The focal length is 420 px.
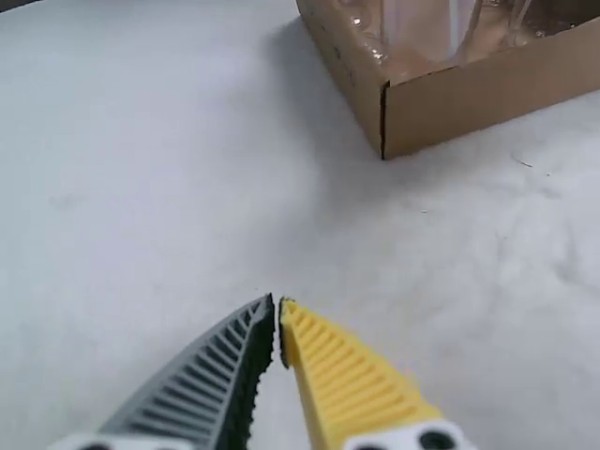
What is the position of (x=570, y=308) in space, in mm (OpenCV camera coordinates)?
(112, 35, 177)

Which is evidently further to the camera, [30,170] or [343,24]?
[30,170]

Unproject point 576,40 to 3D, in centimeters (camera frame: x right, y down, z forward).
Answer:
(12.6, -8.5, 19.3)

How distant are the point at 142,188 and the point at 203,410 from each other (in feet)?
0.61

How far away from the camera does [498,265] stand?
191 millimetres

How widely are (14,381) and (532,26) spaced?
1.154ft

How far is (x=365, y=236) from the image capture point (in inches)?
8.24

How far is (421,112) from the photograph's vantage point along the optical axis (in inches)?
7.99

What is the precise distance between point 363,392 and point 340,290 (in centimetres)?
10.5

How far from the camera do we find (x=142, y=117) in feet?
0.92

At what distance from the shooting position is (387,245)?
0.20 metres

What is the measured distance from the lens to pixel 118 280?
8.47 inches

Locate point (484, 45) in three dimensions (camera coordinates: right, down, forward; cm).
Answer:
(11.6, -11.4, 27.0)

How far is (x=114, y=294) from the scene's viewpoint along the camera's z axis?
0.21m

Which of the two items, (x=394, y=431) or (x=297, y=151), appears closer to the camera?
(x=394, y=431)

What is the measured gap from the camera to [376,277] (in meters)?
0.20

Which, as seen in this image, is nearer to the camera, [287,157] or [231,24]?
[287,157]

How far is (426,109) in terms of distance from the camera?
20.3cm

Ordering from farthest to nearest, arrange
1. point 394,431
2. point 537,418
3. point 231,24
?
1. point 231,24
2. point 537,418
3. point 394,431

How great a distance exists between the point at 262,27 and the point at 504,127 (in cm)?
18.9

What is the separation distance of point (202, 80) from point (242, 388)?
247 millimetres

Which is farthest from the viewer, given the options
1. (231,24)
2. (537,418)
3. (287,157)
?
(231,24)

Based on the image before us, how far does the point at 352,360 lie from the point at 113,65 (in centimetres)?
30.5
